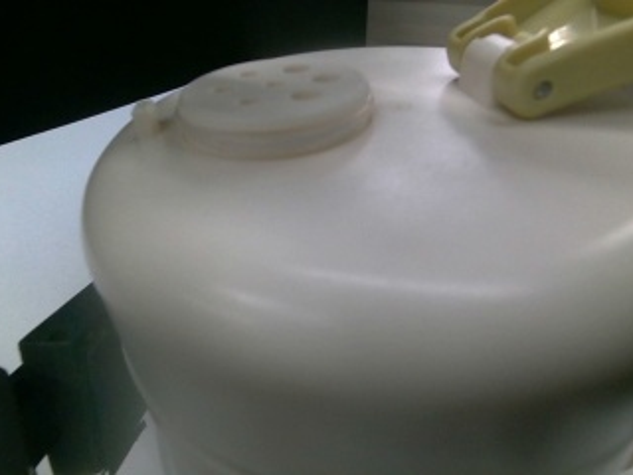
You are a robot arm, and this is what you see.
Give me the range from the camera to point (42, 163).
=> Roughly 0.332 m.
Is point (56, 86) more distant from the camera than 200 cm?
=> No.
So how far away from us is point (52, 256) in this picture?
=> Roughly 0.233 m.
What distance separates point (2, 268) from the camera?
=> Roughly 0.228 m.
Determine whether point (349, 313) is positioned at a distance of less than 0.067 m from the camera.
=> Yes.
